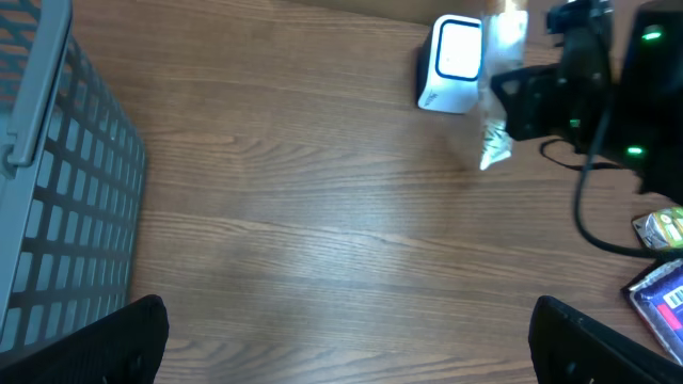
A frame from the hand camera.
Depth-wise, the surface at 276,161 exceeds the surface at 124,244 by 10.1 cm.
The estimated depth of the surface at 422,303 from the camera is 49.8 cm.
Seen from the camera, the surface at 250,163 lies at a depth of 51.0 cm.
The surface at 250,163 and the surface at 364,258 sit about 21.7 cm from each other.
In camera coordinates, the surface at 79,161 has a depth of 29.6 cm.
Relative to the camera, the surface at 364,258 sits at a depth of 50.2 cm.
